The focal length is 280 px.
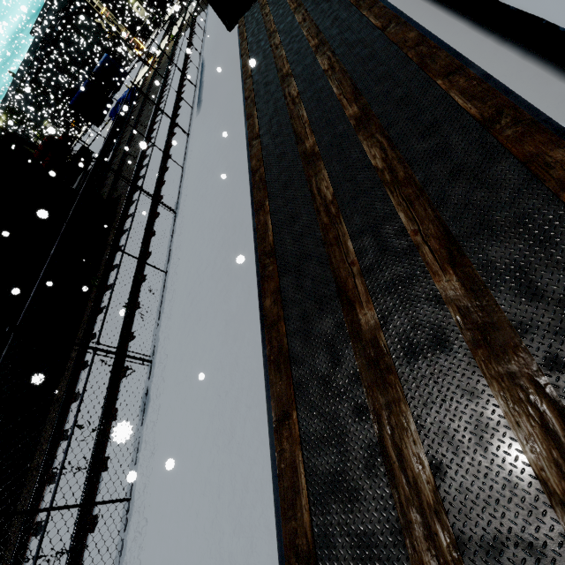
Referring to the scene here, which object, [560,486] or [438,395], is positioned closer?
[560,486]

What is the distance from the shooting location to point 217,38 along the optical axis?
14.9 meters

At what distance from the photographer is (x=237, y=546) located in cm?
301

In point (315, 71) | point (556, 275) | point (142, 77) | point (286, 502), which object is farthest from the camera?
point (142, 77)

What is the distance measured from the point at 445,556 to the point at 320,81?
4.08 m

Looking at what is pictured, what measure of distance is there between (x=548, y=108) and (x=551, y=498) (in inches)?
159

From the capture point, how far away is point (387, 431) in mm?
1398

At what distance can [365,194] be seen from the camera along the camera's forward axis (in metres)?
2.15

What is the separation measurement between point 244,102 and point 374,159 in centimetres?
327

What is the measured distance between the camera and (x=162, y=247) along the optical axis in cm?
709

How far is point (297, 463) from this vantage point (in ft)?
5.24

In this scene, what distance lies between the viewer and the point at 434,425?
1305 mm

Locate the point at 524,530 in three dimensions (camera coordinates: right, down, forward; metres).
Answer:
(0.88, 0.89, 1.02)

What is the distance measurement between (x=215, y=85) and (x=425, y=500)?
1440 centimetres

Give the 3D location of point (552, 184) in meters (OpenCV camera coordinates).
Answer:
(1.35, -0.49, 1.41)

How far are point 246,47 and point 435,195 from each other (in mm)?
5969

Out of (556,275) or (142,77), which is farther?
(142,77)

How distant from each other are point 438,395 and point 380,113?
7.46 ft

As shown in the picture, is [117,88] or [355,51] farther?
[117,88]

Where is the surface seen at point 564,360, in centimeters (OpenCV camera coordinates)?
(114, 31, 114)

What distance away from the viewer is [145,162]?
39.2 feet

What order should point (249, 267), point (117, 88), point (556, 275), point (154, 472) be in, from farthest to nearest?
1. point (117, 88)
2. point (249, 267)
3. point (154, 472)
4. point (556, 275)

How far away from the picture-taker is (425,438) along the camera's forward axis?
1308 mm
